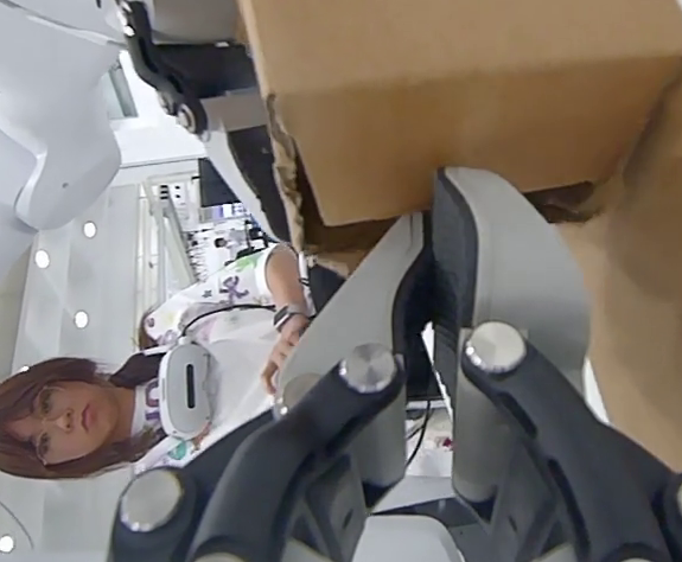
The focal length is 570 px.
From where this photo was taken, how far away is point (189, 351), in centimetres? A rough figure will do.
107 cm
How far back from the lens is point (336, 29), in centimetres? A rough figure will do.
10 cm
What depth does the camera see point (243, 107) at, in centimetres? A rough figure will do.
18 cm
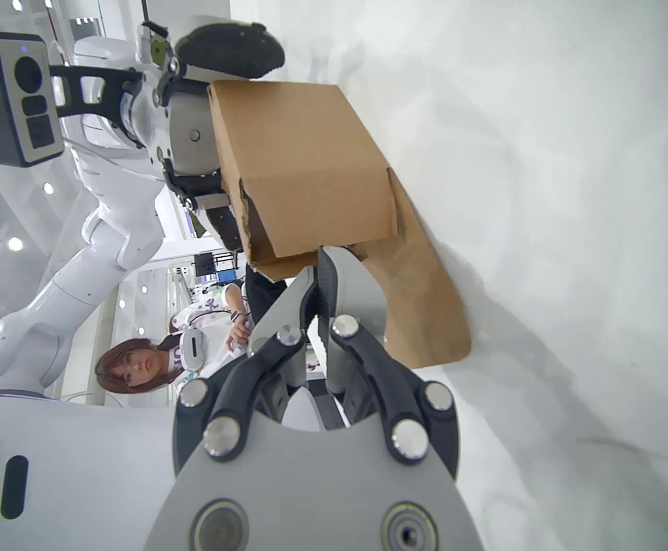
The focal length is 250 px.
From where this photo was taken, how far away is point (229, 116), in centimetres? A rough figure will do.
13 cm
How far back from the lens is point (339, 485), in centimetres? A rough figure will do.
5 cm
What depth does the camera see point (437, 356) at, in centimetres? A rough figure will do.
13 cm
